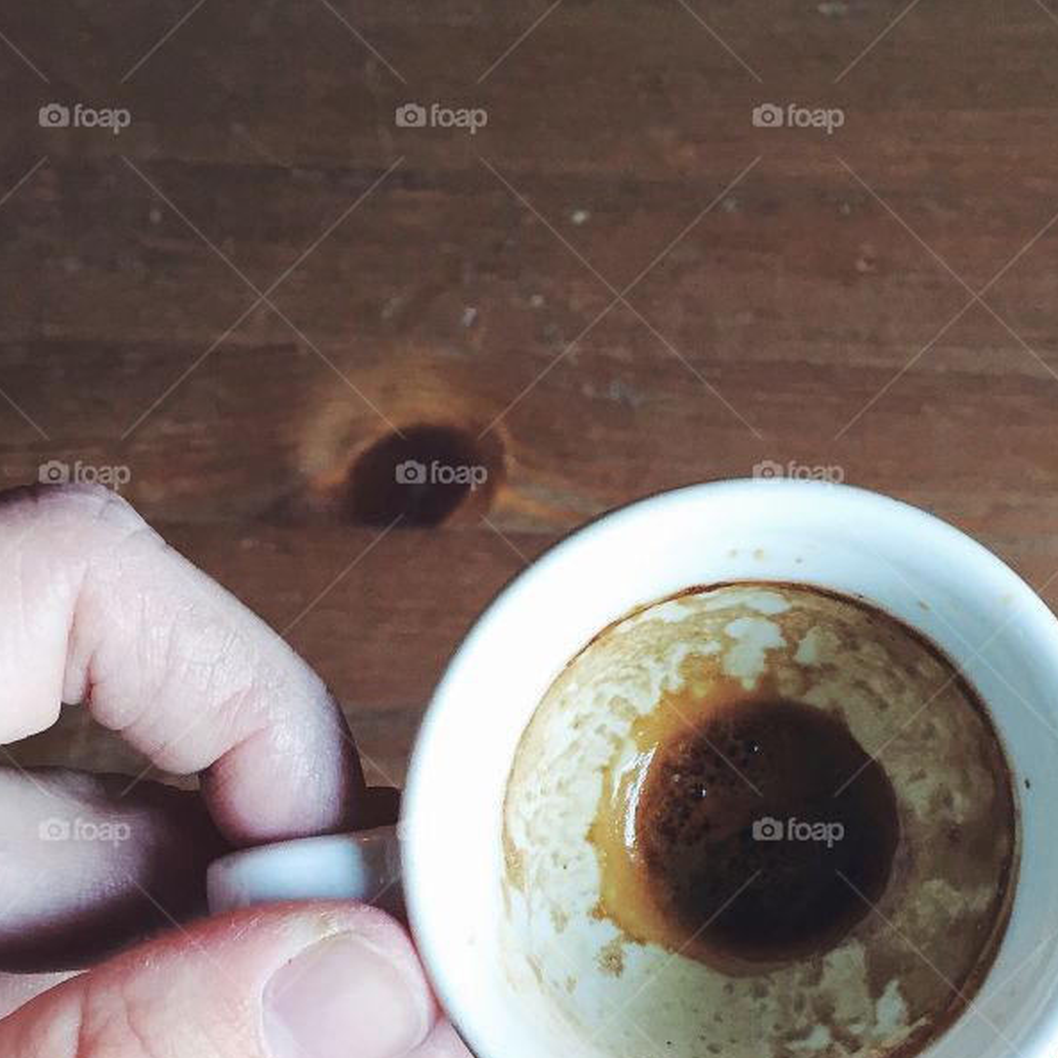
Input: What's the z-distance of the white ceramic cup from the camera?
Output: 0.173 m
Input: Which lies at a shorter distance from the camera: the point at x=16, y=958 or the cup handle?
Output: The cup handle
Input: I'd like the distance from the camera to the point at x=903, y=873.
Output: 0.197 m
